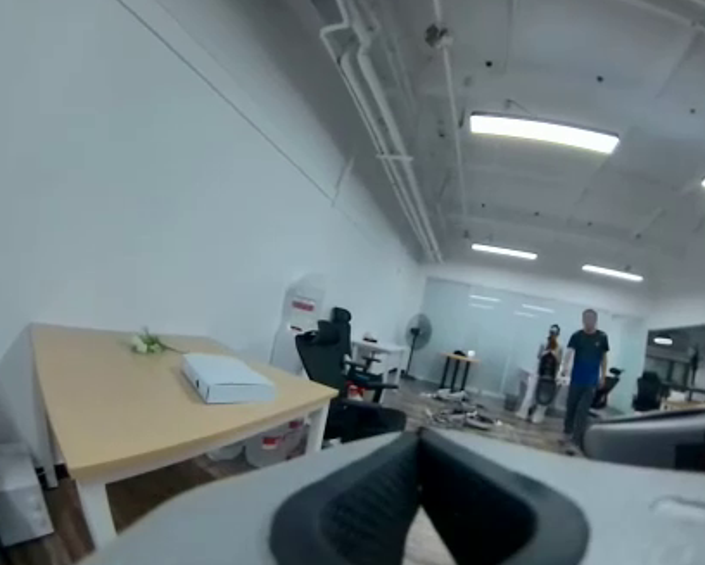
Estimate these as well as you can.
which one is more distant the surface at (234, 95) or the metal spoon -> I'd need a view that shows the metal spoon, and this one doesn't.
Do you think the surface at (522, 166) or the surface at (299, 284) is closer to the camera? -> The surface at (299, 284).
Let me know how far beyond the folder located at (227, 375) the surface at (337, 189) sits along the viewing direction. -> 1.82 m.
